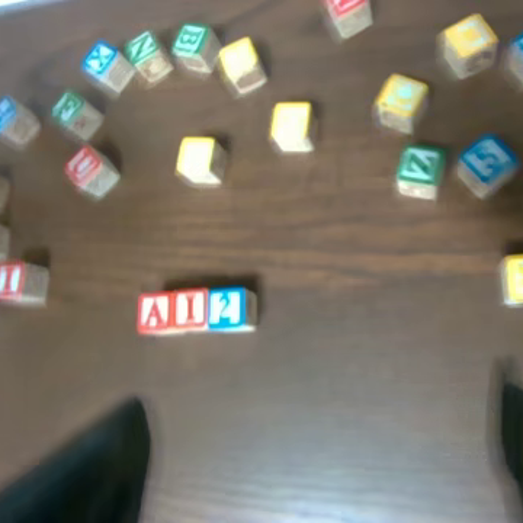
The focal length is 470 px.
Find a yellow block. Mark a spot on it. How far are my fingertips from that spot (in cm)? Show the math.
Where the fingertips would meet: at (312, 432), depth: about 9.5 cm
Yellow block: at (471, 37), depth: about 36.7 cm
Ahead = object depth - fingertip depth = 36.7 - 9.5 = 27.2 cm
Right of the fingertips: about 12.4 cm
Down from the fingertips: about -20.9 cm
Total distance = sqrt(ahead^2 + right^2 + down^2) = sqrt(27.2^2 + 12.4^2 + (-20.9)^2) = 36.5 cm
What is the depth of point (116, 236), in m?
0.434
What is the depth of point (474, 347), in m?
0.345
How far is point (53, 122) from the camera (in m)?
0.483
